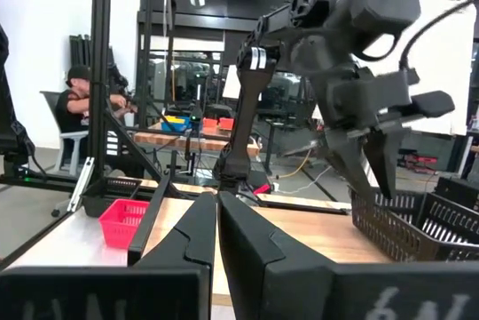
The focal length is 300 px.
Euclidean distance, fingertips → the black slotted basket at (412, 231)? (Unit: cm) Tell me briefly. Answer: The gap is 24.7 centimeters.
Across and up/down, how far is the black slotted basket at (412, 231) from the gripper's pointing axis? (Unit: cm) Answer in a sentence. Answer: It's 18.4 centimeters right and 9.7 centimeters down in the gripper's frame.
